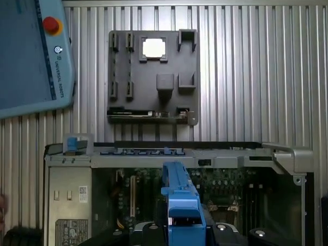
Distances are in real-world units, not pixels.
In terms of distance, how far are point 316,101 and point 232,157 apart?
320mm

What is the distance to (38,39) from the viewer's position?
0.465 m

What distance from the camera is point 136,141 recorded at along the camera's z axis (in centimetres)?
47.8

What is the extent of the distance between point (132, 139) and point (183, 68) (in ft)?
0.653

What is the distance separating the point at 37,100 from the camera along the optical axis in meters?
0.467

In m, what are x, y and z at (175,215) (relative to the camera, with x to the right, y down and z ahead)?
(0.006, 0.045, 0.102)

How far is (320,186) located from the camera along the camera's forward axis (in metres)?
0.486

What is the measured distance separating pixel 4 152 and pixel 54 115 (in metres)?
0.145

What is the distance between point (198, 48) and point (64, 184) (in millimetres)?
393

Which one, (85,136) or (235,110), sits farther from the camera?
(235,110)

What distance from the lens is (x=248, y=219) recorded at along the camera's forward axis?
18.42 inches

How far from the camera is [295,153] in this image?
32.6 cm

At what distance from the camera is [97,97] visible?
0.495 meters

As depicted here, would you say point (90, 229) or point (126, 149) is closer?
point (90, 229)

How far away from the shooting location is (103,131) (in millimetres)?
491

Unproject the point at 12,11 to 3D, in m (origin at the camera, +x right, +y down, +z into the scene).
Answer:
(-0.328, -0.242, 0.468)
